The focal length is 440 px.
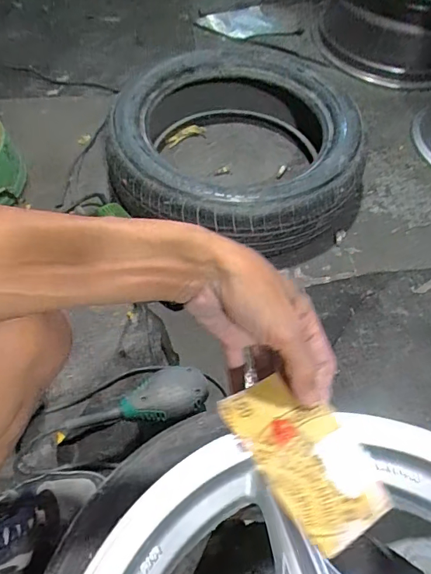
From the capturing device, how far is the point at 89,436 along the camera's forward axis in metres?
0.668

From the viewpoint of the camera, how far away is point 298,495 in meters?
0.278

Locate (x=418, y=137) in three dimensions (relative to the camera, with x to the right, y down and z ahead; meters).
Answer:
(0.498, -0.366, 1.091)

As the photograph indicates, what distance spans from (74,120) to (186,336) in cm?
66.0

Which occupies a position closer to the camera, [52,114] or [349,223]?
[349,223]

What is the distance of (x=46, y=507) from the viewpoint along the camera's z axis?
22.69 inches

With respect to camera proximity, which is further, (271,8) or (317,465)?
(271,8)

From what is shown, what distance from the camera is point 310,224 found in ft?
2.599

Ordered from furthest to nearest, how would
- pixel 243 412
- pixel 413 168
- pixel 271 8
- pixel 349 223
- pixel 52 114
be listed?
pixel 271 8, pixel 52 114, pixel 413 168, pixel 349 223, pixel 243 412

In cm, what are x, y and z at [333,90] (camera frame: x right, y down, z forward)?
(24.7, -41.3, 93.3)

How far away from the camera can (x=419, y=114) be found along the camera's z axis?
112.3 cm

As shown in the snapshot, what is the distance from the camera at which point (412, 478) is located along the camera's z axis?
0.362m

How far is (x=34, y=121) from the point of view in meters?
1.152

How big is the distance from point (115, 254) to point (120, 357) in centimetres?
48.2

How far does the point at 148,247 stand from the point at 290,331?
0.106 metres

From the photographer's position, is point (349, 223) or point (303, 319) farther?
point (349, 223)

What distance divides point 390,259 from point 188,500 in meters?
0.678

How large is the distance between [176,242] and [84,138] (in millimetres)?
910

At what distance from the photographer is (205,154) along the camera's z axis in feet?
3.433

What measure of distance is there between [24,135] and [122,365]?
0.757 meters

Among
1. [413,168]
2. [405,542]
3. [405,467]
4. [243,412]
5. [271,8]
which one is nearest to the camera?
[243,412]

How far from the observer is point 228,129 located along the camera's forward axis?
1092mm

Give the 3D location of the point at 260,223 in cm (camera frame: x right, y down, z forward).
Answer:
(7.6, -10.8, 75.8)
